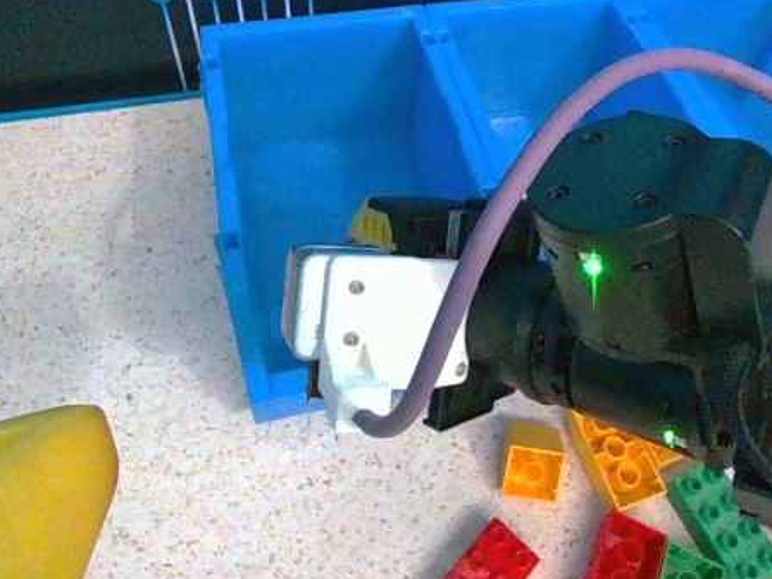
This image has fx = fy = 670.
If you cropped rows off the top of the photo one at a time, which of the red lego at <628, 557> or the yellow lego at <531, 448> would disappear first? the yellow lego
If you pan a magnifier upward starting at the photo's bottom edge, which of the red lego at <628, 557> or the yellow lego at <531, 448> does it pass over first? the red lego
